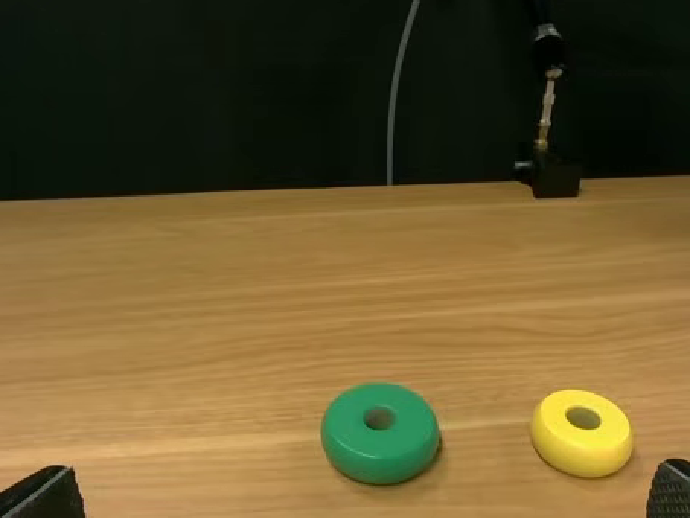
(1) is the spot at (101,329) nearer to camera compared to the spot at (122,52)
Solution: Yep
(2) Which is nearest the camera out of the spot at (675,34) and the spot at (305,421)? Reply in plain English.
Solution: The spot at (305,421) sits closer.
(3) In terms of distance to the camera, which is greater: the spot at (83,488) or the spot at (156,191)? Reply in plain English.
Solution: I'd go with the spot at (156,191).
(4) Could you estimate how far the spot at (678,291) is from the camera? Reply in plain English.
Solution: Maybe 43.2 centimetres.
(5) Between the spot at (675,34) and the spot at (83,488), how far is it? Reply in plain English.
Solution: I'd say 72.8 centimetres.
